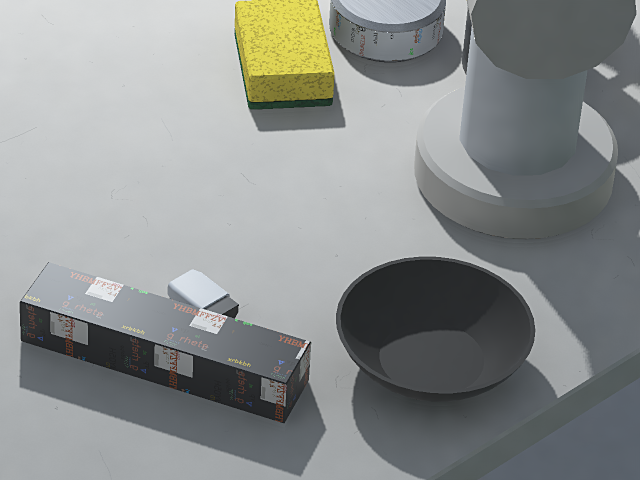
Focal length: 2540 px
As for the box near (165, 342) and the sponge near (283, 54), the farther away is the sponge.
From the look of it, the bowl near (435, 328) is one hundred sixty-five centimetres from the camera.
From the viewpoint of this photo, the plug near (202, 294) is one hundred sixty-five centimetres away.
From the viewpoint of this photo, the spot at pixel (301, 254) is one hundred seventy centimetres away.
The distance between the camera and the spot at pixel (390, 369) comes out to one hundred sixty-two centimetres.
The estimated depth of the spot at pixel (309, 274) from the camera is one hundred sixty-nine centimetres.
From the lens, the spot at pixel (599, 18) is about one hundred sixty-one centimetres away.
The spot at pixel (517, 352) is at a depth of one hundred sixty-one centimetres.
